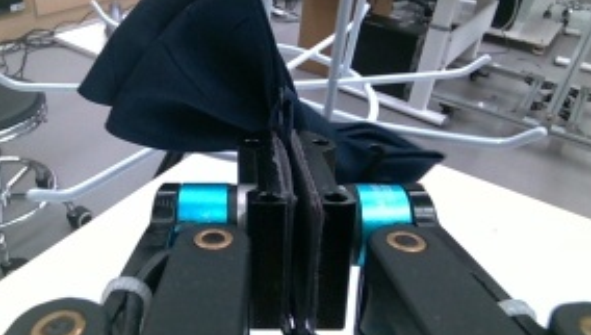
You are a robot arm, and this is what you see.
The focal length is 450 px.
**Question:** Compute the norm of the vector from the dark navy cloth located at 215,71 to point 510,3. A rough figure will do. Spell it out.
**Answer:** Three hundred thirty-three centimetres

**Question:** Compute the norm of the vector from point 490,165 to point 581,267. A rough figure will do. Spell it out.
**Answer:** One hundred forty-eight centimetres

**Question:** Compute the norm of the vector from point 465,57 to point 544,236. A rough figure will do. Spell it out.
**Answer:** Two hundred twenty-two centimetres

